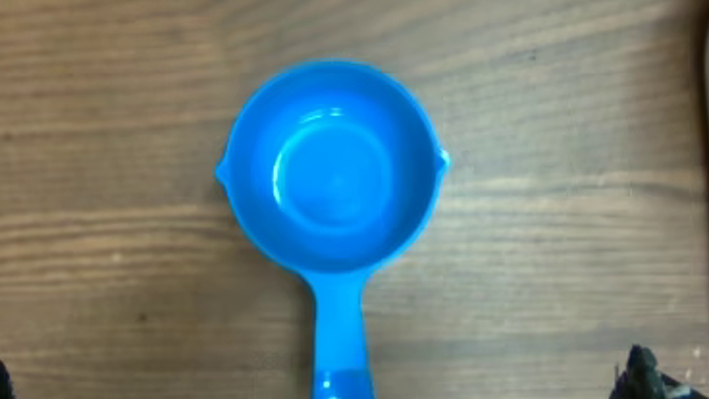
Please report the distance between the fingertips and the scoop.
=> From the fingertips, the distance to the scoop comes to 0.202 m.
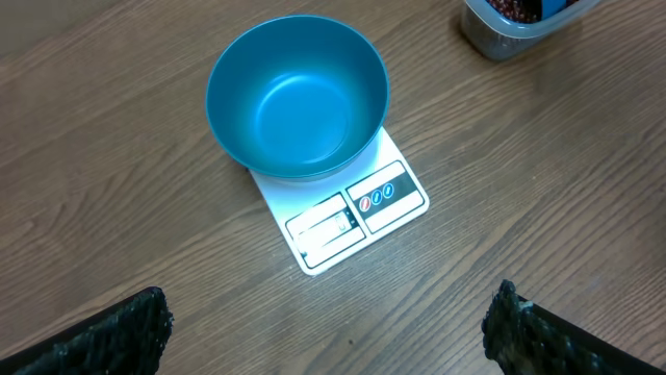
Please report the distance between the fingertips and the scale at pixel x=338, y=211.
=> From the fingertips, the distance to the scale comes to 0.259 m.
